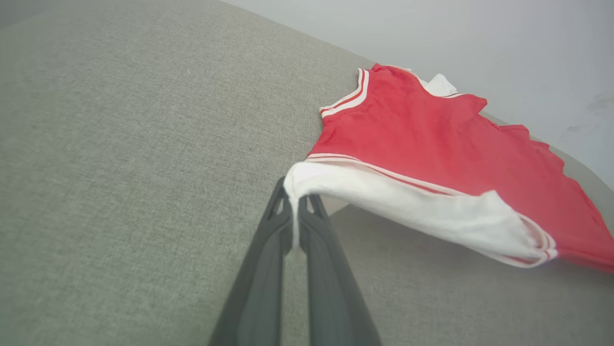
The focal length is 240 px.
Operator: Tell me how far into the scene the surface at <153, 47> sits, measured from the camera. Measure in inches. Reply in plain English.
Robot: The surface at <153, 47> has a depth from the camera of 9.7 in.
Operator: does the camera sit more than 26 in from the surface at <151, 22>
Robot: no
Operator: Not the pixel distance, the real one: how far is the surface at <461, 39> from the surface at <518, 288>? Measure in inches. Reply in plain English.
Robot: The segment joining the surface at <461, 39> and the surface at <518, 288> has a length of 22.3 in.
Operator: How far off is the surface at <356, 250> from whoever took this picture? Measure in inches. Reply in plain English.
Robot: The surface at <356, 250> sits 6.8 in from the camera.
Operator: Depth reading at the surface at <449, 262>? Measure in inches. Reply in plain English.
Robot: The photo places the surface at <449, 262> at a depth of 7.6 in.
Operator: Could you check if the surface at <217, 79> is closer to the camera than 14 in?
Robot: yes
